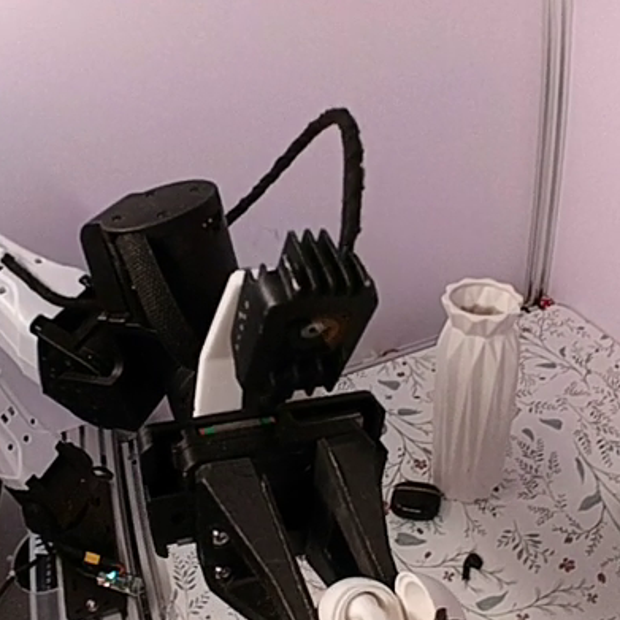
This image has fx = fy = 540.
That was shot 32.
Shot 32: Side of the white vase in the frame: right.
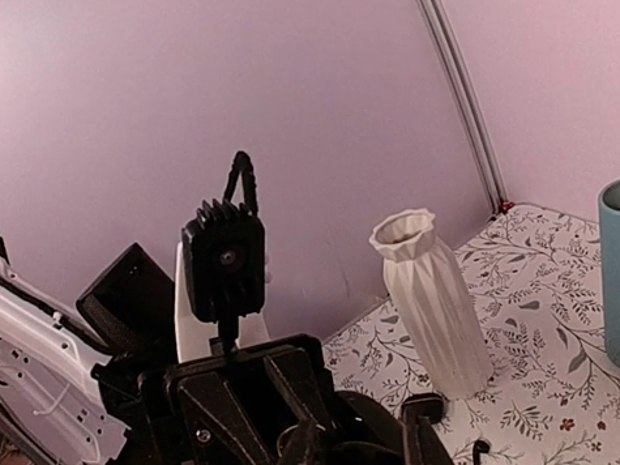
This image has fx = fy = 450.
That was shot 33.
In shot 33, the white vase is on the right.
